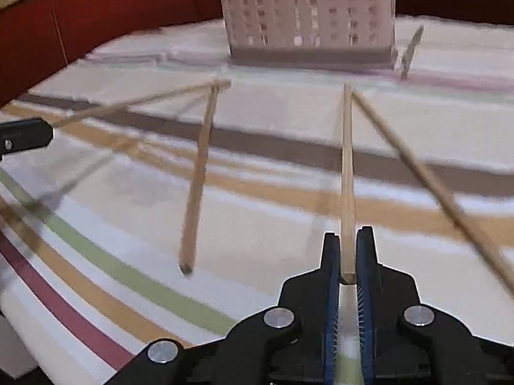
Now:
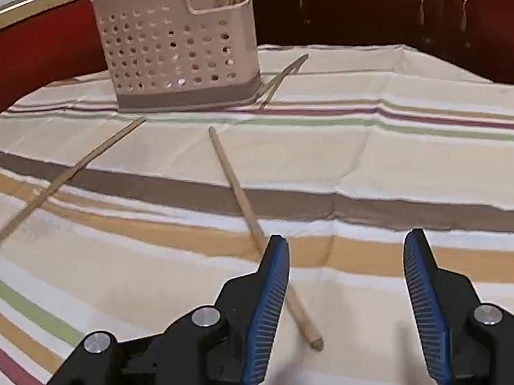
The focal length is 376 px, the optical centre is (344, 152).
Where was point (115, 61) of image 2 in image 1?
[234, 10]
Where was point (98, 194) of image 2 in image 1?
[232, 154]
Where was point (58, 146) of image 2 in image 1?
[163, 97]
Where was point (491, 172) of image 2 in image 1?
out of view
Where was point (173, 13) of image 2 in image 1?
out of view
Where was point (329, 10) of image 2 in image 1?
out of view
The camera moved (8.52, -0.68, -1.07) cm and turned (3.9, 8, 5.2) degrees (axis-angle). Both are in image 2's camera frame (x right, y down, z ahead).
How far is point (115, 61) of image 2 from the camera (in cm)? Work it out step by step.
In image 1: (234, 10)
Lens distortion: too large to triangulate
Depth ≈ 36.2 cm
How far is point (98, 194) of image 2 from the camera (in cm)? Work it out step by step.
In image 1: (232, 154)
Lens distortion: too large to triangulate
Depth ≈ 25.5 cm
